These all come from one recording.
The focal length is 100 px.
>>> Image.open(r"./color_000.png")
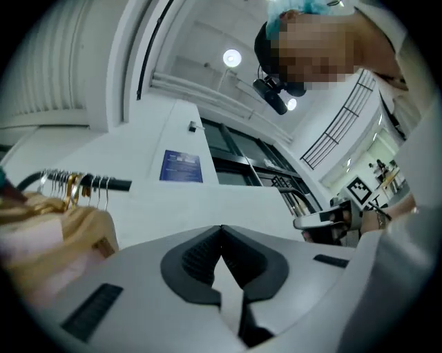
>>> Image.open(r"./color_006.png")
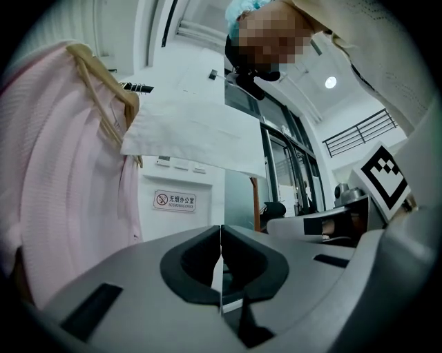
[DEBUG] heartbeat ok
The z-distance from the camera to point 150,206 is 0.5 metres.
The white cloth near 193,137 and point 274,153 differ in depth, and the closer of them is the white cloth near 193,137.
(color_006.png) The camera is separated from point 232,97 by 1.9 metres.
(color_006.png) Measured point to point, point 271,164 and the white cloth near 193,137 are 1.5 metres apart.
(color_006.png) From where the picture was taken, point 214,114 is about 0.3 metres away.
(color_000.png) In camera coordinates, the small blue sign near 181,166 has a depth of 0.8 metres.
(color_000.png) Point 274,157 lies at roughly 3.2 metres from the camera.
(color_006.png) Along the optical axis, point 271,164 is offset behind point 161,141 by 1.2 metres.
